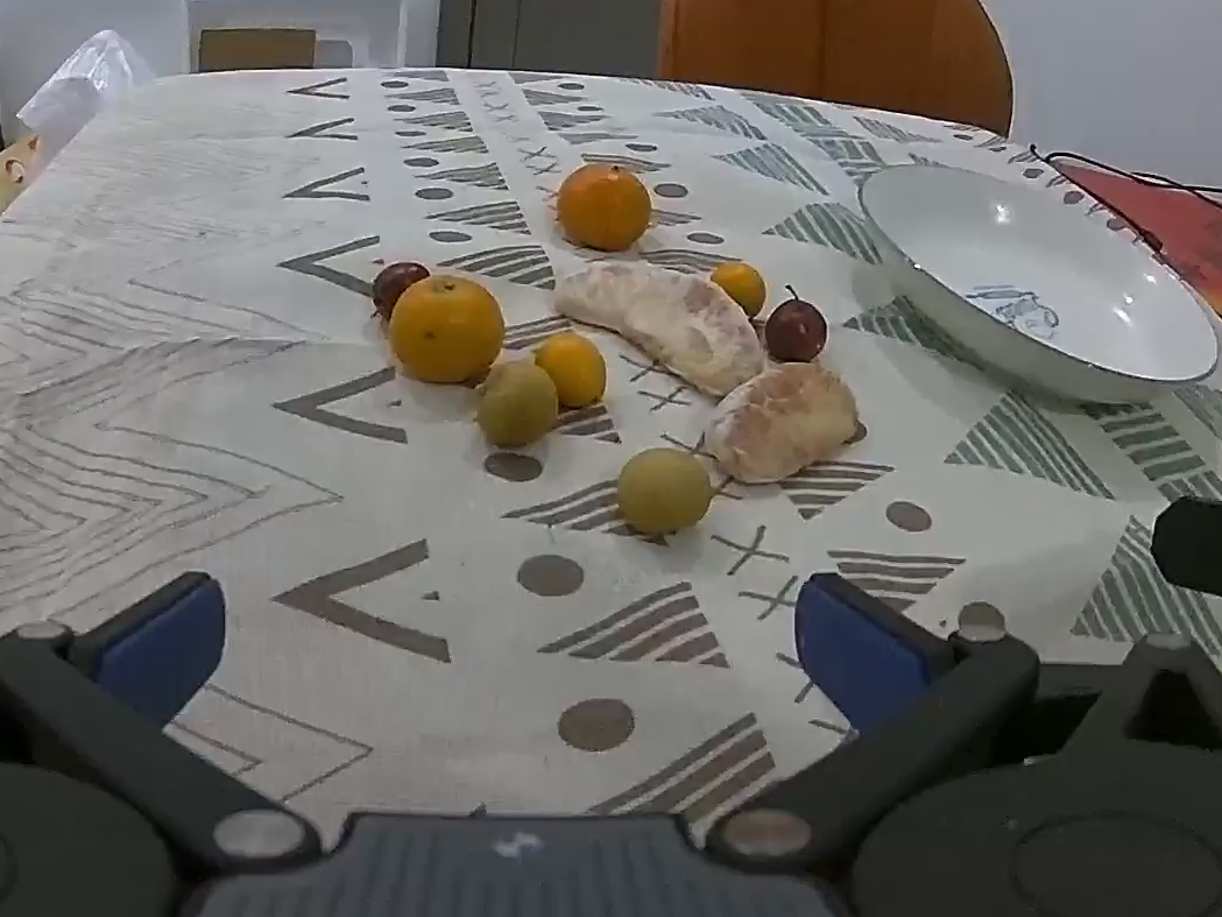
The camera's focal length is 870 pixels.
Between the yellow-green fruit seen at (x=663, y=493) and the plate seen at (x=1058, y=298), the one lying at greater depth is the plate.
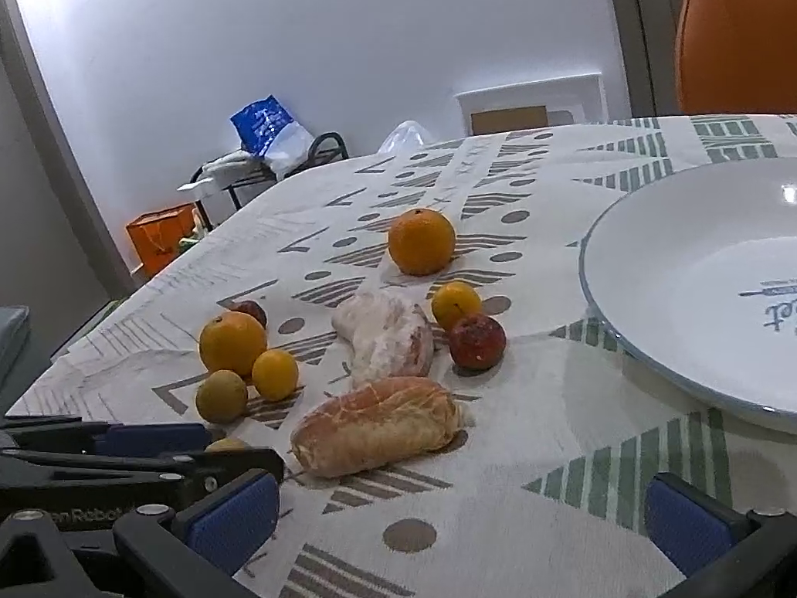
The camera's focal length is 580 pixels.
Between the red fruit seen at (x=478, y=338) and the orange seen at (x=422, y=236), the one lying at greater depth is the orange.
